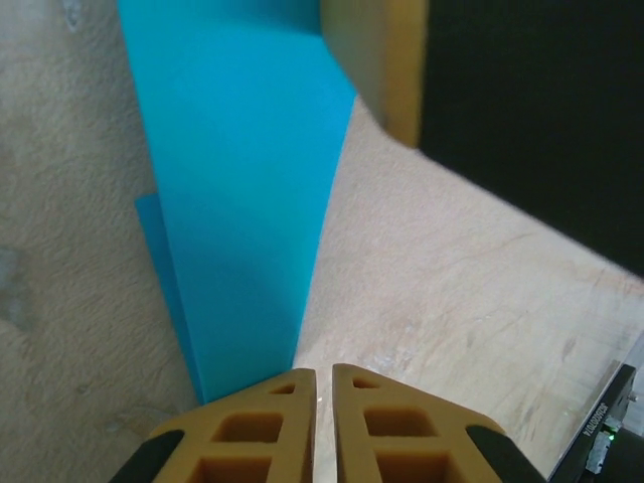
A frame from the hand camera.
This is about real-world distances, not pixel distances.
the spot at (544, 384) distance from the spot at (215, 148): 26.1 centimeters
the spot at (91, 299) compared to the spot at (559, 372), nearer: the spot at (91, 299)
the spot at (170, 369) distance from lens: 8.0 centimeters
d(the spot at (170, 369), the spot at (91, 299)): 2.2 centimeters
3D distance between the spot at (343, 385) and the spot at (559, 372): 24.7 centimeters
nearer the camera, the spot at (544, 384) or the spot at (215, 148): the spot at (215, 148)
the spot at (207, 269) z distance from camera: 7.6 centimeters
